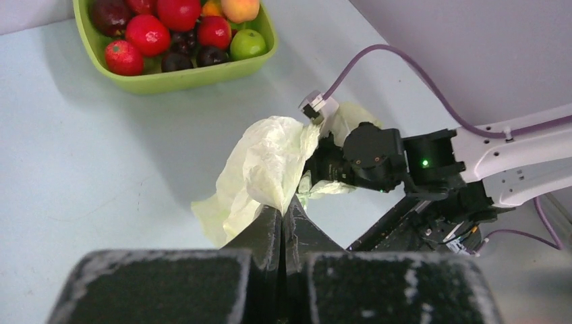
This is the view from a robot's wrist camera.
**Question:** For a two-finger grasp, how wide is the green apple, in m? Digits only.
**Answer:** 0.074

**Question:** Which is nearer in depth, the plastic bag at x=261, y=178 or the red fruit at x=148, y=35?
**Answer:** plastic bag

**Question:** What is the depth value of the green apple, in m? Digits only.
**Answer:** 0.602

